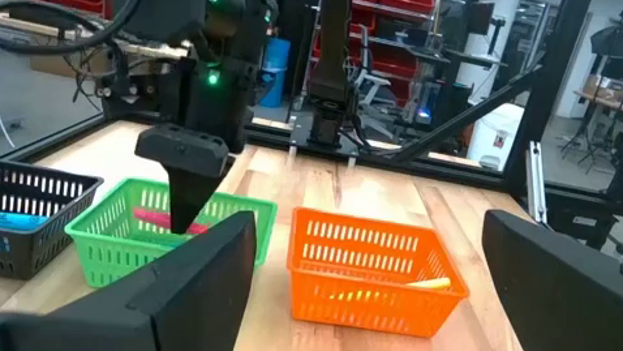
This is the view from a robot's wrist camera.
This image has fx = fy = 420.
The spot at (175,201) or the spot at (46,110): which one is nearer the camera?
the spot at (175,201)
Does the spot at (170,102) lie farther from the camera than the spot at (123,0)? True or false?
true
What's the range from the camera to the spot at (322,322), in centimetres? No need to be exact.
roughly 37 centimetres
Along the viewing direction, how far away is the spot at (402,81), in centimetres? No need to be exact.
roughly 376 centimetres
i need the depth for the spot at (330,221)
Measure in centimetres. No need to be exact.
roughly 44 centimetres
